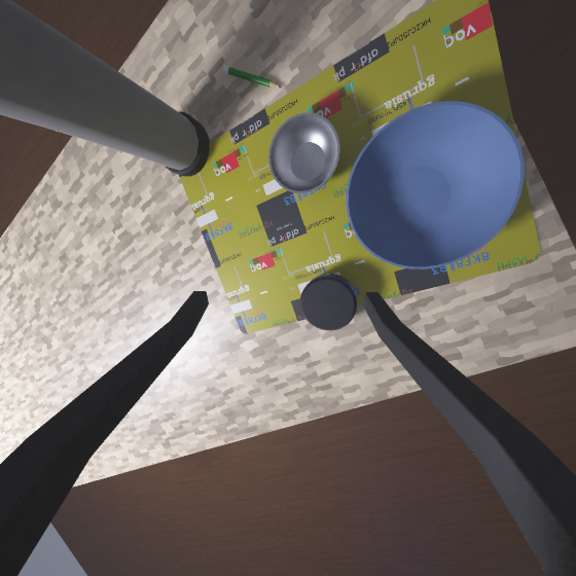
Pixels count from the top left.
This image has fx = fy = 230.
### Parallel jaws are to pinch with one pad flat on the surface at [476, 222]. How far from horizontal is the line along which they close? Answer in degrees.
40°.

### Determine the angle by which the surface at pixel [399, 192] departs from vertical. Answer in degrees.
90°.

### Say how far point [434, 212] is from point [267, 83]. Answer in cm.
29.2 centimeters.

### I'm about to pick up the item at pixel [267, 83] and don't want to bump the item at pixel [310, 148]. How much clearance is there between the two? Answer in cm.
6.3 centimeters.

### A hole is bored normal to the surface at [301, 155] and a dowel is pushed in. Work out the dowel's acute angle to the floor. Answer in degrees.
90°.

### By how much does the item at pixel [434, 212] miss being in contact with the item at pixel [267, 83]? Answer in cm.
16.0 centimeters.

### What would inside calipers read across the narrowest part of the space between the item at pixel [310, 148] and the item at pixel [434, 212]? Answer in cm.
2.5 centimeters.

